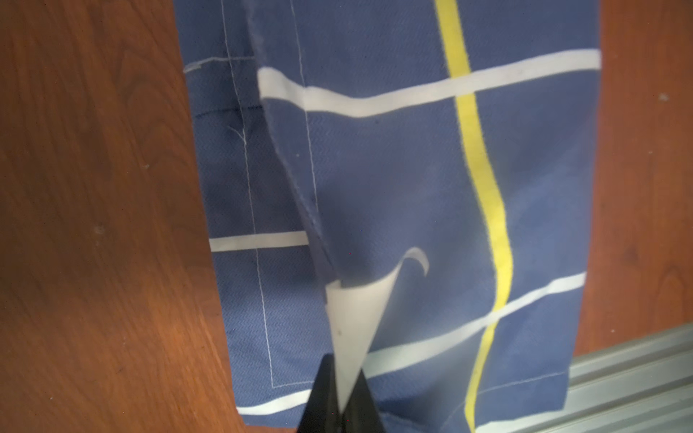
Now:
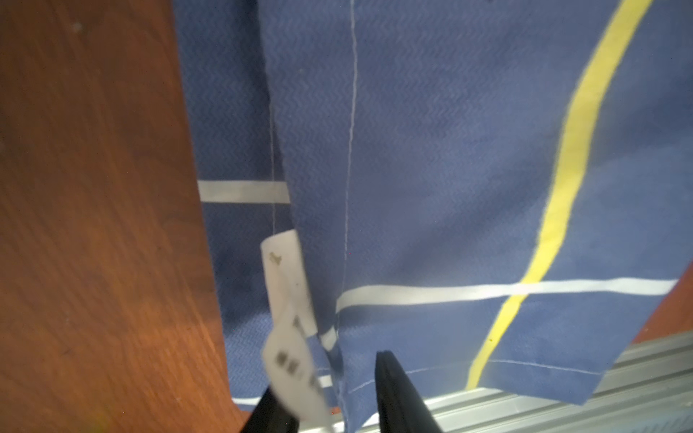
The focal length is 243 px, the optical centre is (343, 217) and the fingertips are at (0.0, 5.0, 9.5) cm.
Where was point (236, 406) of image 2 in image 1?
[240, 420]
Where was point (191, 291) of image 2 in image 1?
[204, 316]
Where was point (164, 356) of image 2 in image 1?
[185, 372]
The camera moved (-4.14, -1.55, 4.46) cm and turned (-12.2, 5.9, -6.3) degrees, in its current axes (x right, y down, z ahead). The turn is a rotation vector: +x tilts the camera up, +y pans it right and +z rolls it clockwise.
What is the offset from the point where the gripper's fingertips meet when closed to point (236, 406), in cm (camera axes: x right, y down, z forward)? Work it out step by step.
Same point in image 1: (240, 420)
Lens distortion: small
Without the rotation = (240, 420) rotated by (12.2, -5.9, 6.3) degrees = (208, 340)
Shift in y = 340 - 406 = -66 px
Pixels from centre = 340 - 217 = 123 px
Depth = (focal length × move down - pixels from centre × move ahead) / shift = (243 × (-1.55) - 123 × 4.46) / (-66) = (-376.65 - 548.58) / (-66) = -925.23 / (-66) = 14.0 cm
Right of the camera ≈ -6.2 cm
Down from the camera ≈ 10.2 cm
From the fingertips = (right, down, depth) - fingertips = (-6.2, 10.2, 14.0) - (0.0, 5.0, 9.5) = (-6.2, 5.2, 4.5) cm
Between the fingers? no
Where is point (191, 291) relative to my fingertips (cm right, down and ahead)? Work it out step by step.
Same point in image 1: (204, 316)
Lens distortion: small
Without the rotation = (204, 316) rotated by (12.2, -5.9, 6.3) degrees = (170, 247)
Shift in y = 247 - 291 = -44 px
Pixels from centre = 247 - 217 = 30 px
Depth = (focal length × move down - pixels from centre × move ahead) / shift = (243 × (-1.55) - 30 × 4.46) / (-44) = (-376.65 - 133.8) / (-44) = -510.45 / (-44) = 11.6 cm
Right of the camera ≈ -7.3 cm
Down from the camera ≈ 3.3 cm
From the fingertips = (right, down, depth) - fingertips = (-7.3, 3.3, 11.6) - (0.0, 5.0, 9.5) = (-7.3, -1.7, 2.1) cm
Between the fingers? no
